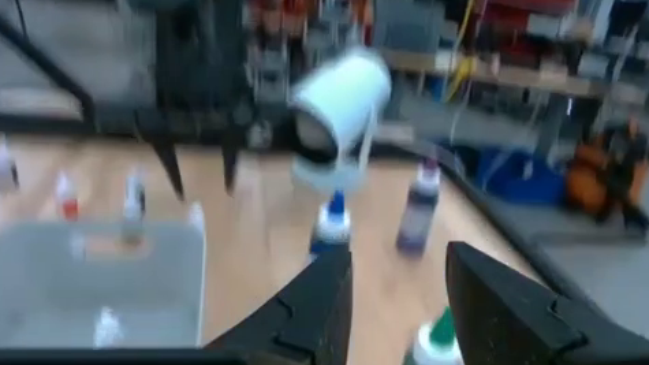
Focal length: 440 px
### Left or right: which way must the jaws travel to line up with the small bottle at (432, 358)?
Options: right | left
right

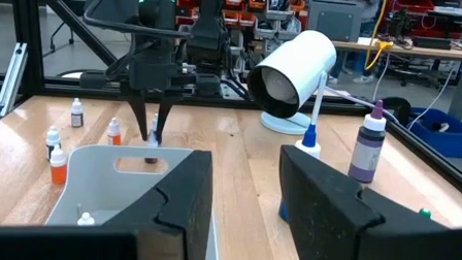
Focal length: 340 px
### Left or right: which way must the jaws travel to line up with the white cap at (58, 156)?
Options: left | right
left

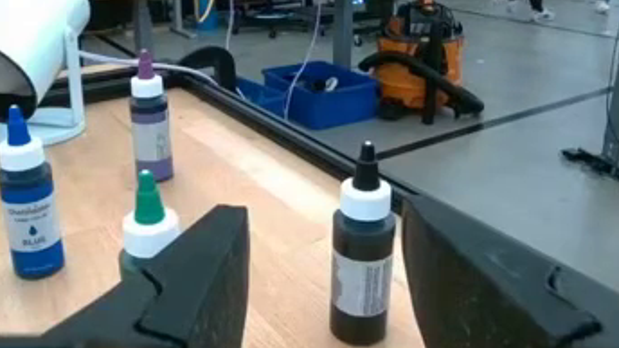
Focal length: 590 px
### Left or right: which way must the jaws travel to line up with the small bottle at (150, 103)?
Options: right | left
left

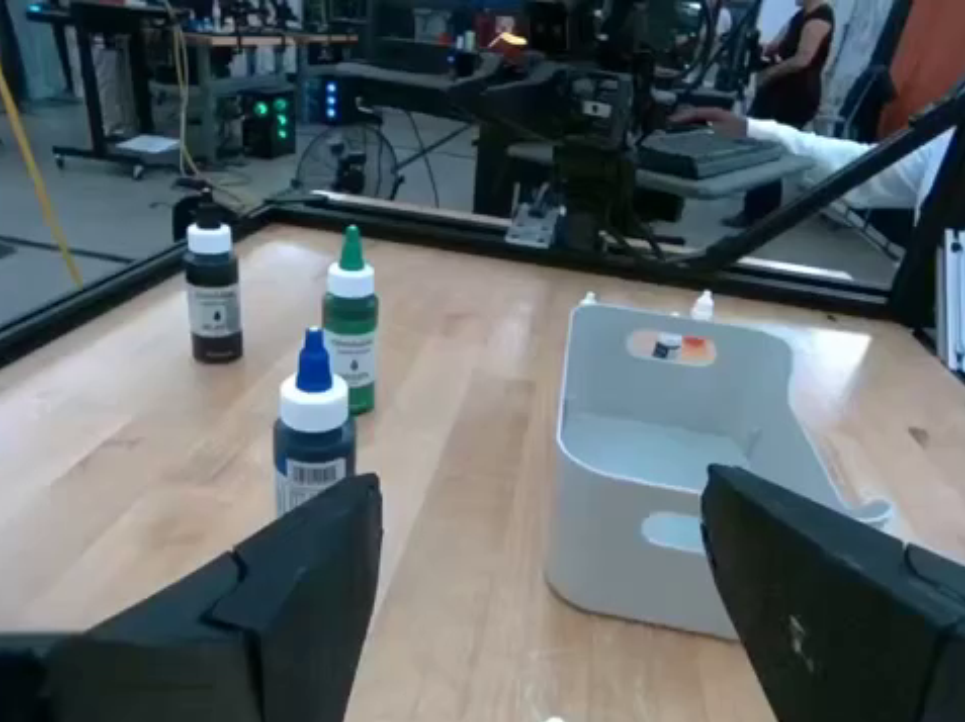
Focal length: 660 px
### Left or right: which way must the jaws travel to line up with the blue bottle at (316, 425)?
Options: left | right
left

